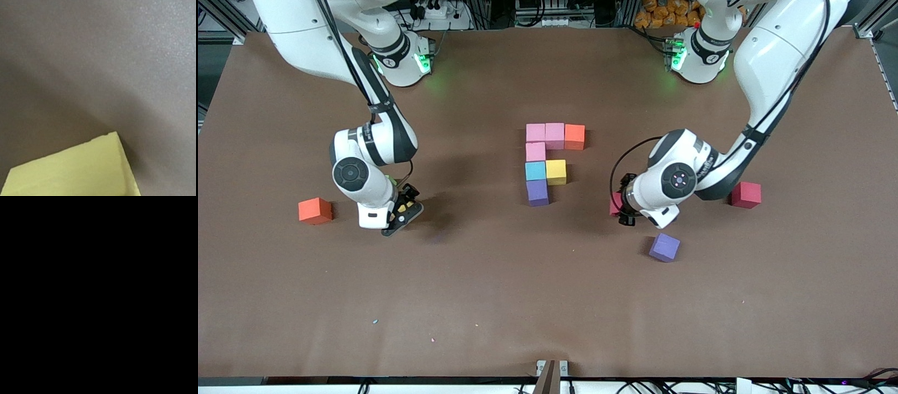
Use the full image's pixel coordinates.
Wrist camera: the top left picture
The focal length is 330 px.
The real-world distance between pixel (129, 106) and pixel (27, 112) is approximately 55 millimeters.
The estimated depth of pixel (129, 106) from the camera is 174 millimeters.
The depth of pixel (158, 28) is 162 millimeters.
